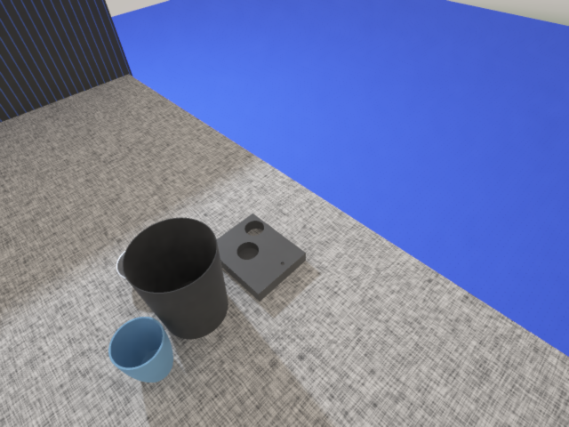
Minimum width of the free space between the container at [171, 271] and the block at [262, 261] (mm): 28 mm
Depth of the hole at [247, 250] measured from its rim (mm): 19 mm
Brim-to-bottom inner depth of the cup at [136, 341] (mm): 89 mm
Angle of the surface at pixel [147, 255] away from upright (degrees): 3 deg
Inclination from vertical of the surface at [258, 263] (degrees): 90 deg
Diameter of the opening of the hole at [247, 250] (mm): 43 mm
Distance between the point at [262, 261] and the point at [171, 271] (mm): 167 mm
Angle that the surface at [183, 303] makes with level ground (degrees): 87 deg
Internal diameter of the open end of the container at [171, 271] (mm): 133 mm
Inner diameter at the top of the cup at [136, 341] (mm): 72 mm
